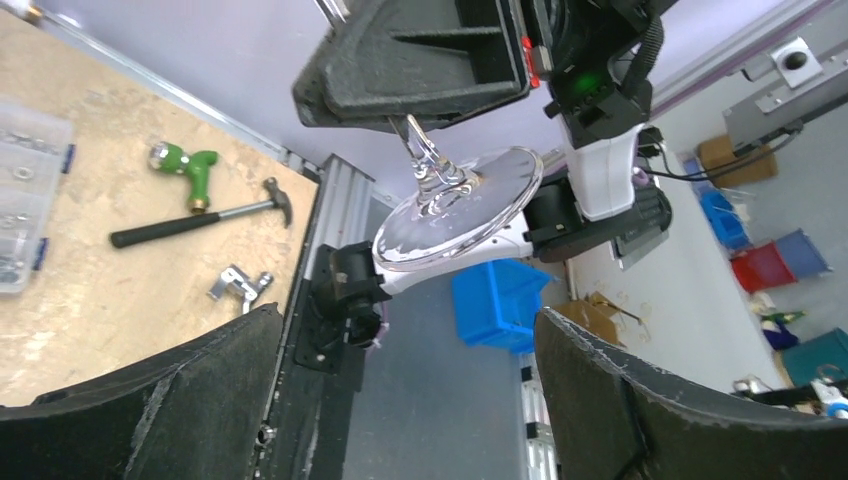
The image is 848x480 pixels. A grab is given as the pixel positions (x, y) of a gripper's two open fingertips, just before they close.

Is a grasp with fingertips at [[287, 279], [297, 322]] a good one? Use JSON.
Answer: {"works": false, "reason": "misses"}

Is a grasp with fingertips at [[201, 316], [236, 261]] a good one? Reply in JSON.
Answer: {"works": true}

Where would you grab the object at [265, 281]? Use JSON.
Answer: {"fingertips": [[223, 260], [243, 314]]}

